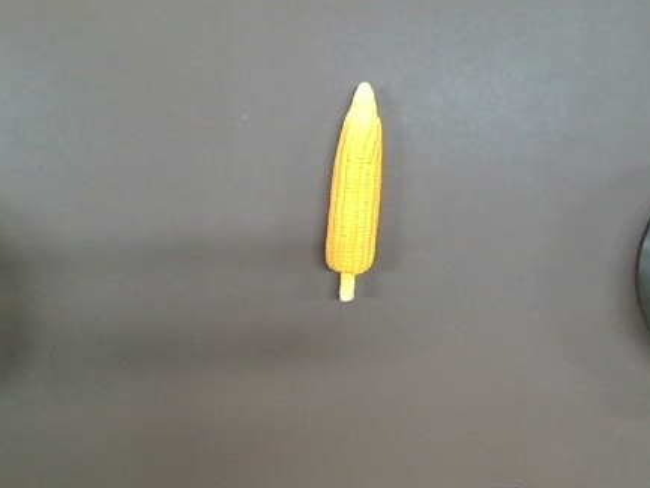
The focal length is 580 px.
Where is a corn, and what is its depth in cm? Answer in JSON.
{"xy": [350, 233], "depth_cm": 55.8}
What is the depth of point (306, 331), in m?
0.623
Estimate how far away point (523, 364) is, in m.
0.627
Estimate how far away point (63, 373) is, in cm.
63.8
